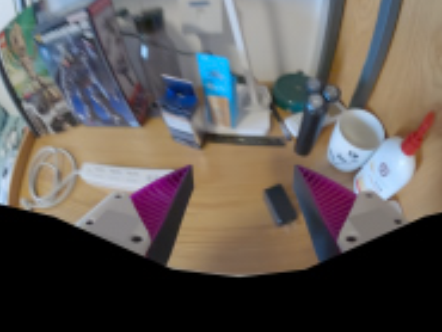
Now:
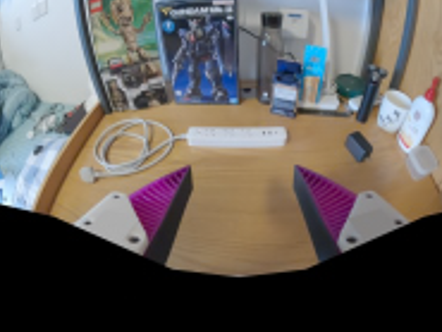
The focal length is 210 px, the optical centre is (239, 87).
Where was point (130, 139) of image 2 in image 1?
[48, 170]
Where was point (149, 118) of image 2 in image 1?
[61, 146]
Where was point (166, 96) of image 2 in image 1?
[74, 120]
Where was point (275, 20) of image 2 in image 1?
[150, 24]
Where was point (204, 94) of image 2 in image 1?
[102, 118]
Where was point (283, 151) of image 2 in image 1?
hidden
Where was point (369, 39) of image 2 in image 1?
[326, 24]
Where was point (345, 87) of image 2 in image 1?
[285, 98]
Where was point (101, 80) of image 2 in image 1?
[22, 109]
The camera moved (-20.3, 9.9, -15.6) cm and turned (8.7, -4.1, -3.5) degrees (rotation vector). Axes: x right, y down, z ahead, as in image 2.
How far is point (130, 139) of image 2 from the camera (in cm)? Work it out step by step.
In image 1: (48, 170)
Lens distortion: too large to triangulate
Depth ≈ 47.6 cm
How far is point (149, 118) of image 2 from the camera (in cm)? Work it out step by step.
In image 1: (61, 146)
Lens distortion: too large to triangulate
Depth ≈ 55.5 cm
